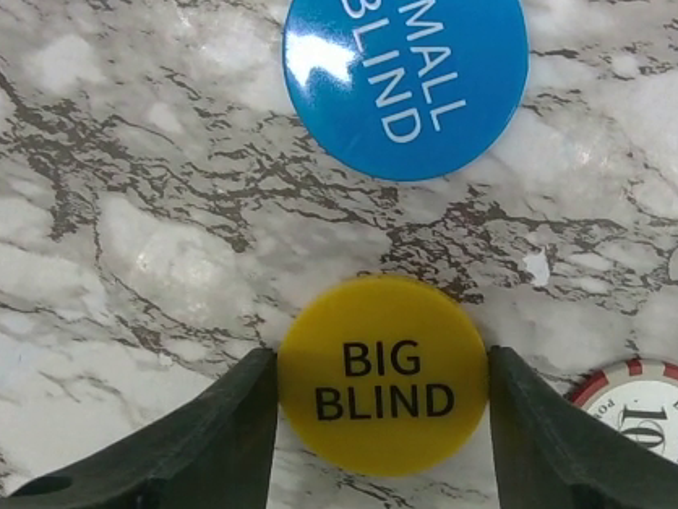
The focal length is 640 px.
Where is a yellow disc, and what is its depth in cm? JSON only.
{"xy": [383, 360], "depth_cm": 14.3}
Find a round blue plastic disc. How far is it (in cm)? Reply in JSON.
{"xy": [404, 28], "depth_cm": 12.7}
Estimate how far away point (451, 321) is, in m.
0.141
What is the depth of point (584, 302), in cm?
14.7
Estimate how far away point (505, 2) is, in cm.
12.6
